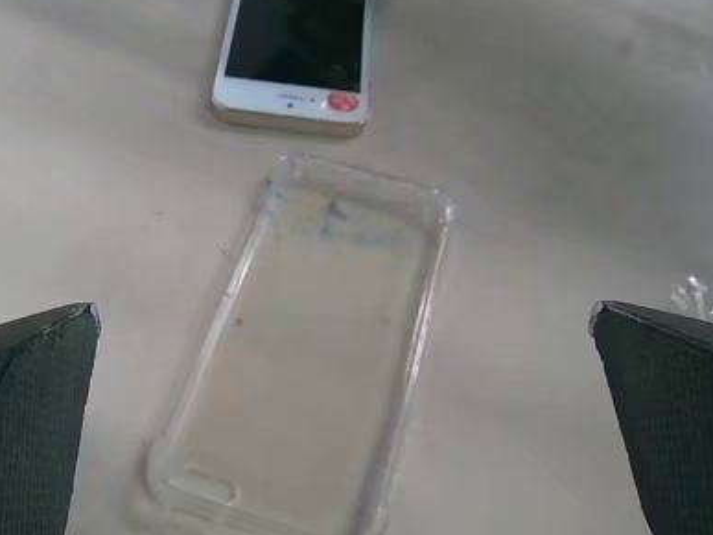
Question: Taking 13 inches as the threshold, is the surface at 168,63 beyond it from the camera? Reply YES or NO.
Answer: NO.

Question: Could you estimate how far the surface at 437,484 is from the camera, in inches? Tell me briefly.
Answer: It's 6.8 inches away.

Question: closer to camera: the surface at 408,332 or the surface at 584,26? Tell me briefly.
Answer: The surface at 408,332 is closer.

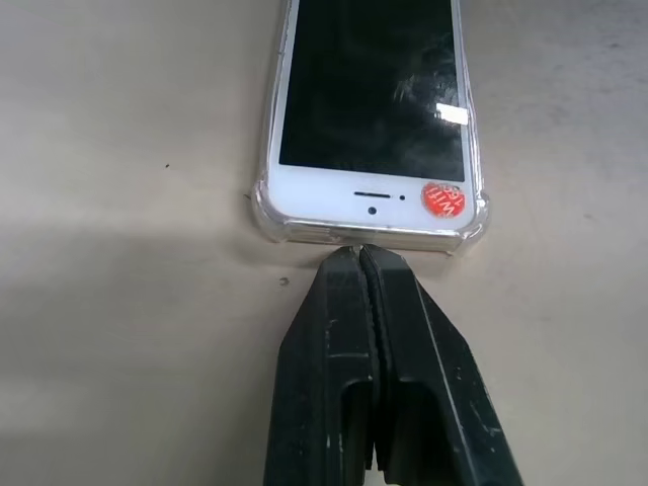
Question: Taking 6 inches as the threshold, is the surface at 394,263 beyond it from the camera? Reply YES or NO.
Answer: NO.

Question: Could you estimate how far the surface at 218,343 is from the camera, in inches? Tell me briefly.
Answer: It's 3.7 inches away.

